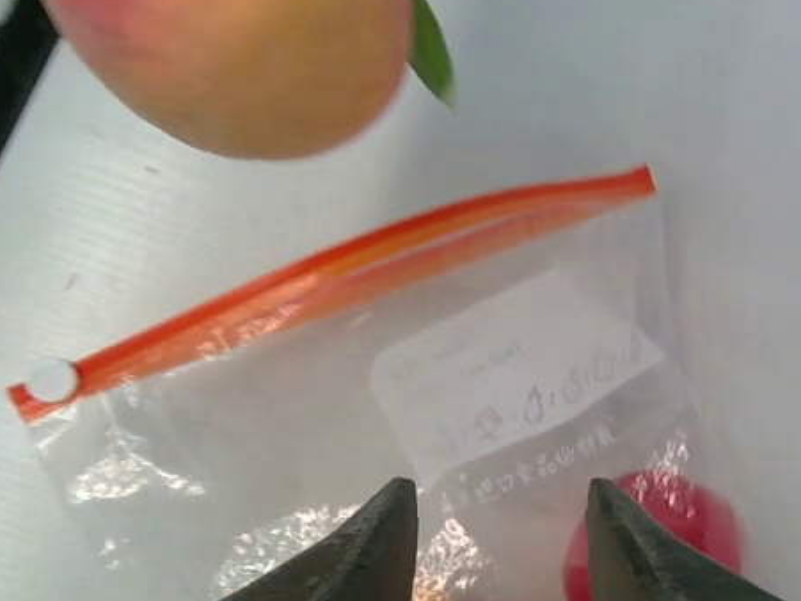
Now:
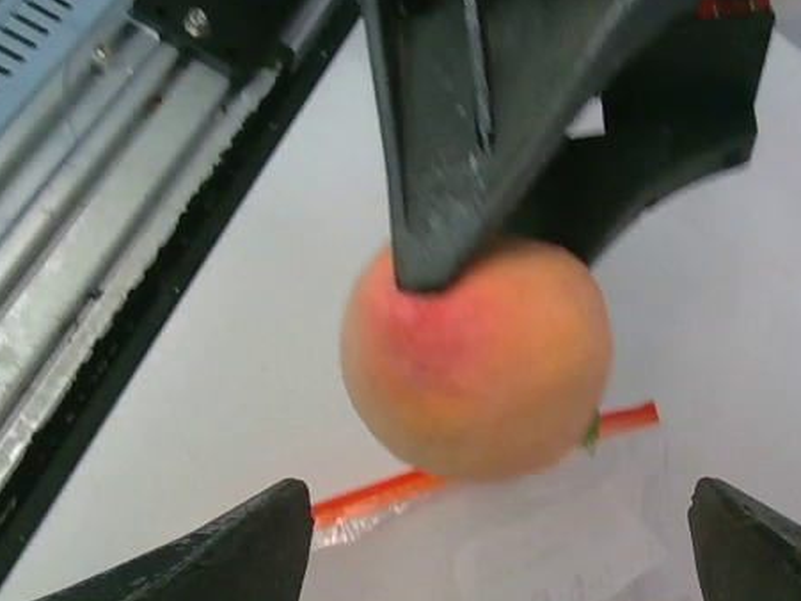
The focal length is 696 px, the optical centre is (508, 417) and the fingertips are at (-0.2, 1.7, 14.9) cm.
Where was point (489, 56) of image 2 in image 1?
out of view
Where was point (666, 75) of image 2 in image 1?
out of view
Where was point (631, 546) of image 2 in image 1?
[606, 347]
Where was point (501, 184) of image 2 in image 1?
out of view
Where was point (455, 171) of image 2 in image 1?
out of view
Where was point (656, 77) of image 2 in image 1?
out of view
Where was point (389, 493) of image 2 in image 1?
[275, 293]
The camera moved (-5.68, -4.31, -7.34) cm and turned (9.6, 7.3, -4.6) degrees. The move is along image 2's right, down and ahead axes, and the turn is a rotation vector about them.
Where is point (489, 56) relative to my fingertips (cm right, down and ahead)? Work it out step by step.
Match in image 1: out of view, so can't triangulate
Depth ~ 15.6 cm
Right of the camera = (x - centre x) * depth / focal length = (489 - 508) * 15.6 / 696 = -0.4 cm
Down from the camera = (y - centre y) * depth / focal length = (56 - 417) * 15.6 / 696 = -8.1 cm
From the fingertips = (right, down, depth) - fingertips = (-0.4, -8.1, 15.6) - (-0.2, 1.7, 14.9) = (-0.2, -9.8, 0.7) cm
Between the fingers? no
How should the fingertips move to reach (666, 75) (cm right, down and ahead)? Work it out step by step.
Match in image 1: out of view, so can't triangulate
Depth ~ 20.7 cm
Right of the camera ~ 4.8 cm
Down from the camera ~ -10.3 cm
From the fingertips = (right, down, depth) - fingertips = (4.8, -10.3, 20.7) - (-0.2, 1.7, 14.9) = (5.0, -12.0, 5.8) cm
Between the fingers? no
